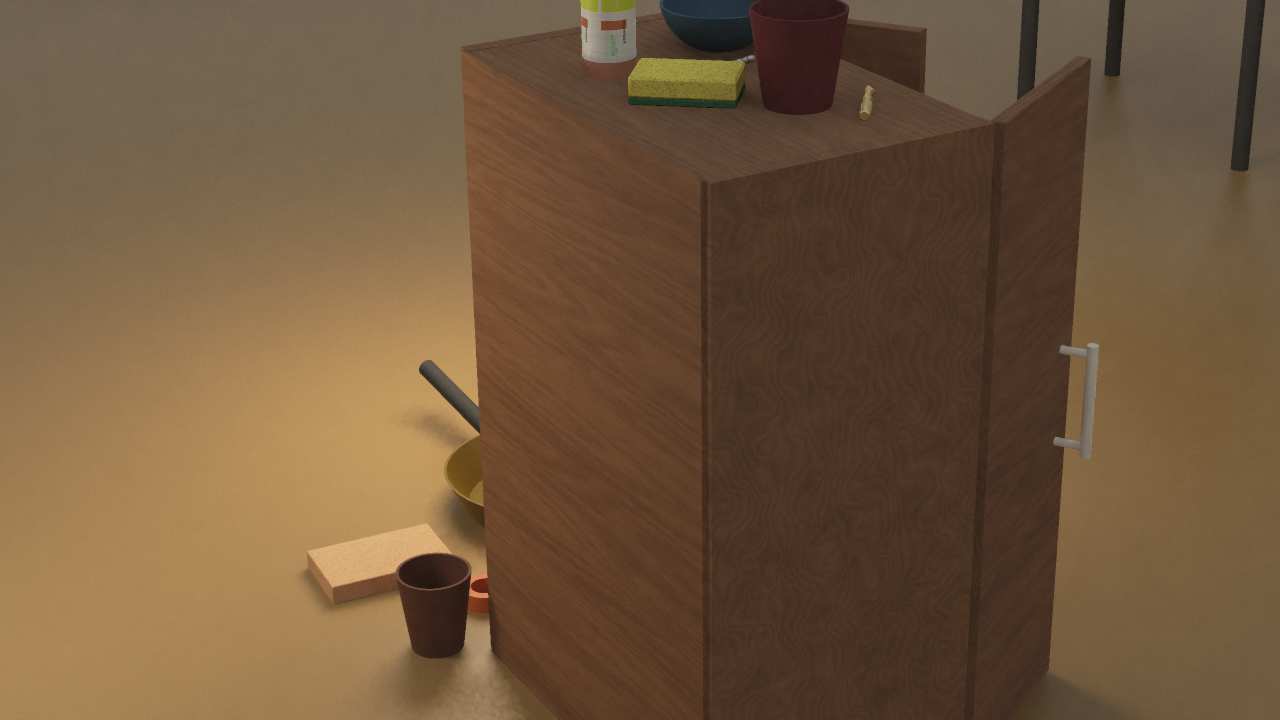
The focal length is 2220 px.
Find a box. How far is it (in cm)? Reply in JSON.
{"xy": [369, 562], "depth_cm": 240.5}
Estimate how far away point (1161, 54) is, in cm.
418.0
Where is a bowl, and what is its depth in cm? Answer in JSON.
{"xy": [710, 23], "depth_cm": 195.5}
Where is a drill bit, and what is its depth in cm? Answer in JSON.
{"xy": [866, 104], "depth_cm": 181.9}
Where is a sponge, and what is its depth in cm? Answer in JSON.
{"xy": [687, 83], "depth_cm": 184.1}
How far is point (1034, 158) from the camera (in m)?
1.879
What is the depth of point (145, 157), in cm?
372.6
